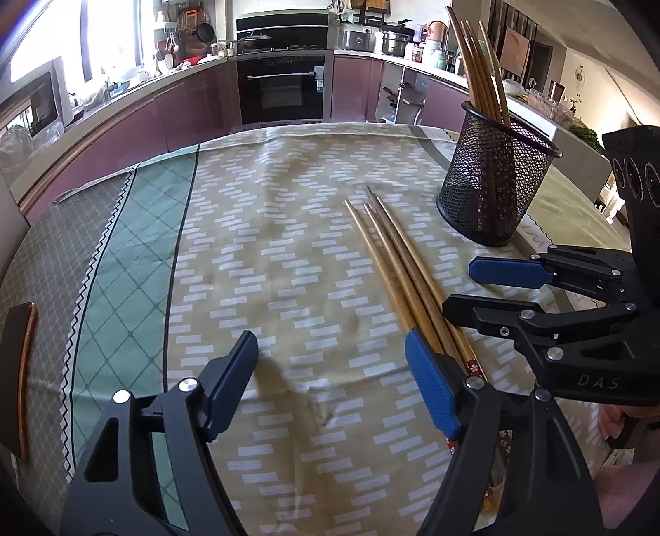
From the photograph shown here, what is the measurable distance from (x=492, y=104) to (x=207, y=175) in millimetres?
274

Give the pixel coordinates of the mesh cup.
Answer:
(495,182)

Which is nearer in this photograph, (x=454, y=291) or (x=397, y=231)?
(x=454, y=291)

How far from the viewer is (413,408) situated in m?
0.105

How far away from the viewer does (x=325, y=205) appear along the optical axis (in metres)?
0.196

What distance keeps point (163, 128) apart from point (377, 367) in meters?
1.129

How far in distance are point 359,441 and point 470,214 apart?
174 millimetres

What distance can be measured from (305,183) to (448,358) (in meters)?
0.184

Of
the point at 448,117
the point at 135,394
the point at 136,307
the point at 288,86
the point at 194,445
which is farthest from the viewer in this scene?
the point at 288,86

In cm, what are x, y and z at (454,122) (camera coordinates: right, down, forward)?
(55.1, -64.6, 90.9)

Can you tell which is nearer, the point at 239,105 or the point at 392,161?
the point at 392,161

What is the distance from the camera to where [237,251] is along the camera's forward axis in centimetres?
16.1

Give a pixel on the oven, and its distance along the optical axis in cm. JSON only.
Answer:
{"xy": [281, 89], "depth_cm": 178.6}

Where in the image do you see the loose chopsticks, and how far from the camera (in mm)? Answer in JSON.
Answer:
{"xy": [396, 264], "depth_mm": 158}

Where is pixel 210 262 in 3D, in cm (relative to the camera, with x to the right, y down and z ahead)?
(-8.0, -0.3, 15.5)

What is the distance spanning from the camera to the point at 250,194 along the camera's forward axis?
0.656 ft

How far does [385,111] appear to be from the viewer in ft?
5.531

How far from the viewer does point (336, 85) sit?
1.824 metres

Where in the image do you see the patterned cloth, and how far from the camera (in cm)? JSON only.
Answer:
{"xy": [256, 231], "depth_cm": 17.3}

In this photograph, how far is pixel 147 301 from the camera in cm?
13.1

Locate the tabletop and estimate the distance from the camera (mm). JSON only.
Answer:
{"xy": [289, 256], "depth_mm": 162}

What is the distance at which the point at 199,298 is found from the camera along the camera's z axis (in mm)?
137

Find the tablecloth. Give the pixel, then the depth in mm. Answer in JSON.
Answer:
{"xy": [256, 256], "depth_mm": 160}
